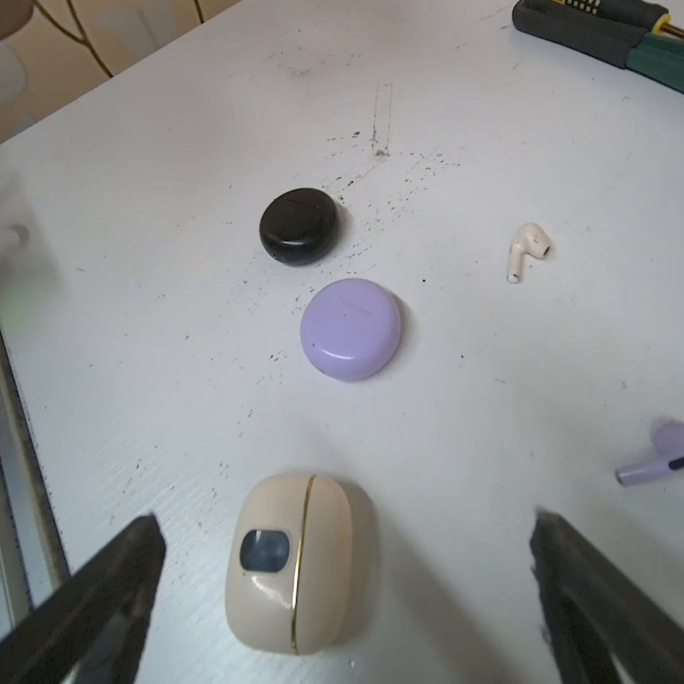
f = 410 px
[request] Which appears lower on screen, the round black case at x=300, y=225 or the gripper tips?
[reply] the gripper tips
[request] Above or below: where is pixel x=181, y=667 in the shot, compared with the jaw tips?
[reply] below
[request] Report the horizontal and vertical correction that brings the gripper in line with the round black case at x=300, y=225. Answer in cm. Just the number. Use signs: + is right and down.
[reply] -2.5, -1.9
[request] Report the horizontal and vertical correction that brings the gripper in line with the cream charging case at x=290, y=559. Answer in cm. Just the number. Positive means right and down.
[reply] -1.8, 4.7
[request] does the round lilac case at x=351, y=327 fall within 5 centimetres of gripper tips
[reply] no
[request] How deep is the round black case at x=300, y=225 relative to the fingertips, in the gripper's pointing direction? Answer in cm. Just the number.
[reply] 17.2
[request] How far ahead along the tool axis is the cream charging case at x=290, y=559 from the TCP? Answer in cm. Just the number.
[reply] 2.8
